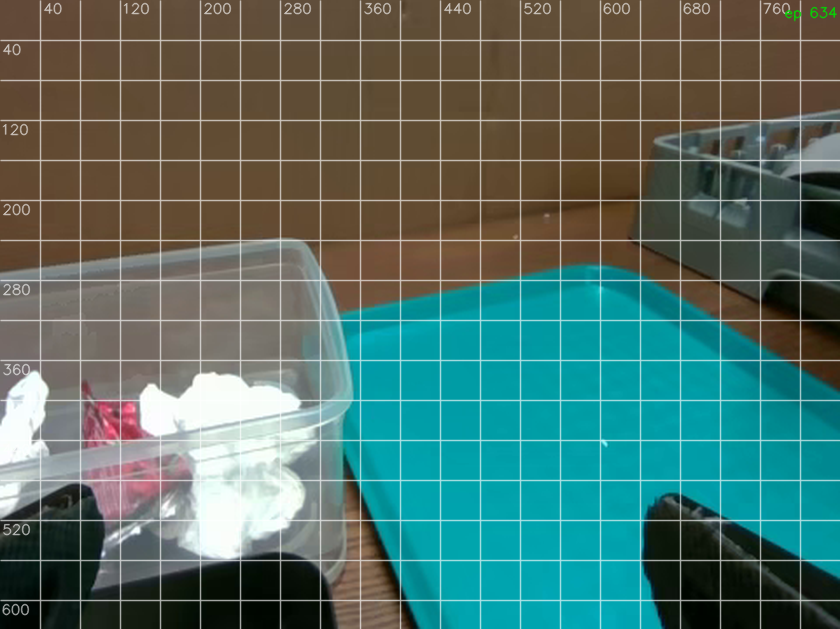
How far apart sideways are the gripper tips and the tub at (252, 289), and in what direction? 7.9 centimeters left
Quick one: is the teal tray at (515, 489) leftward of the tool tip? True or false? false
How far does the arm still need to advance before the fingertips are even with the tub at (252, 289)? approx. 26.7 centimeters
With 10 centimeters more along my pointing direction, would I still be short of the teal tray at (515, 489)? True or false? true
